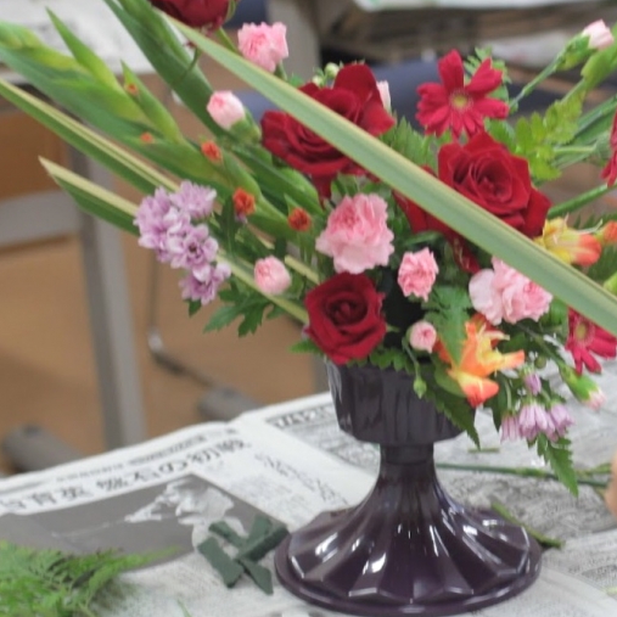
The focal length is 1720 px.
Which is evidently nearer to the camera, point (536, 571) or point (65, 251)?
point (536, 571)

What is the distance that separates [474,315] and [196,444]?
0.37 metres

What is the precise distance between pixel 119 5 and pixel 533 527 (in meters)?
0.42

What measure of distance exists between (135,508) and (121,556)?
90mm

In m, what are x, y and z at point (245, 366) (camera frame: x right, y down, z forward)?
(-0.11, 0.10, 3.04)

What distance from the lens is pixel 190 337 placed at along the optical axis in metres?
3.19

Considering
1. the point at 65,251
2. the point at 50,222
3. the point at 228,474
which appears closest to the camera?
the point at 228,474

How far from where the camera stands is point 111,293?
230 centimetres

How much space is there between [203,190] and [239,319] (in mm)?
95

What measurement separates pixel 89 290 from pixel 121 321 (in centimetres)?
6

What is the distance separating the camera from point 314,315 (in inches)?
34.9

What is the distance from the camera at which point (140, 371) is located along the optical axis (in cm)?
307

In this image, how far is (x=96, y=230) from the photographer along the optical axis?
225 cm

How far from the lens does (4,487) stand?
1155mm

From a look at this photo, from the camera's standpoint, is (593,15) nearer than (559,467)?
No

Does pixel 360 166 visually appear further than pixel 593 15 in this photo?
No

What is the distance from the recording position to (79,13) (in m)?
2.18

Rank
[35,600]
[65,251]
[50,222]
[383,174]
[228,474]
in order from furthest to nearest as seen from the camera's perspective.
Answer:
[65,251]
[50,222]
[228,474]
[35,600]
[383,174]

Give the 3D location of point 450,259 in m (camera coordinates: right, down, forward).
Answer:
(0.07, -0.03, 0.90)

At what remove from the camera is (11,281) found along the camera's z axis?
3498 millimetres

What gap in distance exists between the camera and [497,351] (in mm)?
902

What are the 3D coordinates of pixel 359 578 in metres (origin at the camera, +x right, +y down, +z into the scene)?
(0.03, 0.15, 0.98)

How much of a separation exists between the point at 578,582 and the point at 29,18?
1.35 metres
